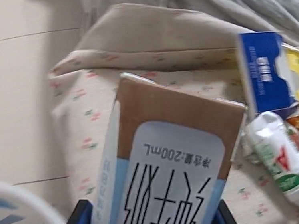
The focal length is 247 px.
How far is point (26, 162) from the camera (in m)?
0.527
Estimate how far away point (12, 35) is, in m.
0.759
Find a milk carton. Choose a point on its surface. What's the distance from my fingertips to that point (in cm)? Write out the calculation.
Where the fingertips would meet: at (150, 208), depth ≈ 13.1 cm
Milk carton: at (161, 196), depth ≈ 9.0 cm
Forward = object depth - fingertip depth = 9.0 - 13.1 = -4.1 cm
Right of the fingertips ≈ 0.4 cm
Down from the fingertips ≈ -1.6 cm
Distance = √(forward² + right² + down²) = √((-4.1)² + 0.4² + (-1.6)²) = 4.4 cm
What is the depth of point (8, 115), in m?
0.582
